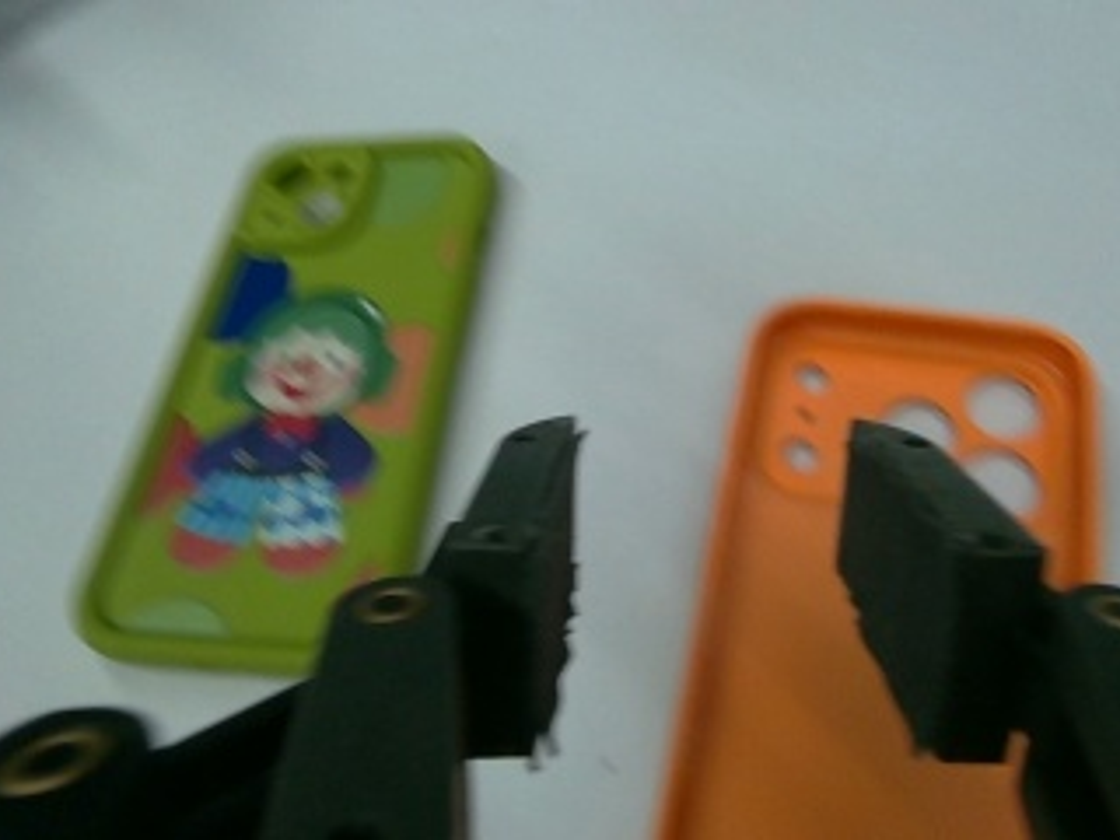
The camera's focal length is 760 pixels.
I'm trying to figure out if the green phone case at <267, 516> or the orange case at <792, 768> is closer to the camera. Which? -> the orange case
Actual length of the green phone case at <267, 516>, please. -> 5.8 inches
